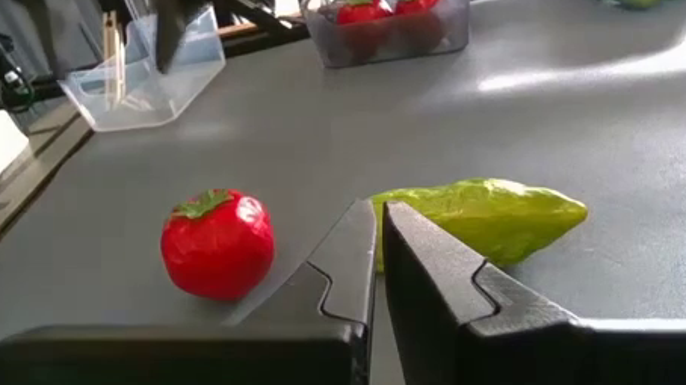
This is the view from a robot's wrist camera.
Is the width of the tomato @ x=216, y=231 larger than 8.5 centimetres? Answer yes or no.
no
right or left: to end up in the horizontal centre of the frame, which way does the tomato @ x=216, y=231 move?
right
